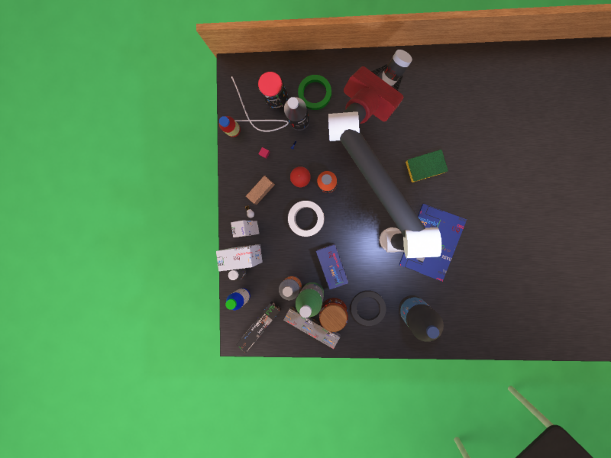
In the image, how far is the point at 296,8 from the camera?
2.255 metres

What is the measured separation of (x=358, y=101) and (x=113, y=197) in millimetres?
1797

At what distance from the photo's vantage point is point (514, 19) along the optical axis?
4.005 ft

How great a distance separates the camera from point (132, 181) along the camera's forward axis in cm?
233.2

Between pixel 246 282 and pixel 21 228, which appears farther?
pixel 21 228

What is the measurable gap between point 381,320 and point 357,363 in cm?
95.8

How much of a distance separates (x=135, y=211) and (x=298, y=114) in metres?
1.420

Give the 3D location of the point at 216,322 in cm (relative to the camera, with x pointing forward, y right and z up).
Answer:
(230.3, -47.6, -50.0)

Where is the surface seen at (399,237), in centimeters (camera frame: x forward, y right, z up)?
(105.8, 23.2, -2.2)

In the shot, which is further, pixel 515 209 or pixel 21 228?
pixel 21 228

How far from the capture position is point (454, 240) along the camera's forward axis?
1.368 meters

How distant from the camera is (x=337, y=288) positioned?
1415mm

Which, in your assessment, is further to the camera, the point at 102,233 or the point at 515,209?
the point at 102,233

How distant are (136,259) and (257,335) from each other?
122.1 cm

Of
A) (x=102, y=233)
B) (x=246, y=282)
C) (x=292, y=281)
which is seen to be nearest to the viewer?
(x=292, y=281)

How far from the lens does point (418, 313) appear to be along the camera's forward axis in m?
1.160

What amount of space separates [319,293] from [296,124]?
20.63 inches

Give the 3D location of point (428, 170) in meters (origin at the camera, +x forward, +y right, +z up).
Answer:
(1.350, 0.387, 0.183)

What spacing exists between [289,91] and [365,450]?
1.846m

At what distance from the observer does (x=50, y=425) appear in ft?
7.812

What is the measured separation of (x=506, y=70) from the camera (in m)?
1.367

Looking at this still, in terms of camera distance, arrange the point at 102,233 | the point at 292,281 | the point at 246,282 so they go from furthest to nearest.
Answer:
the point at 102,233 > the point at 246,282 > the point at 292,281

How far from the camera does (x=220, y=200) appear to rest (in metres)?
1.443
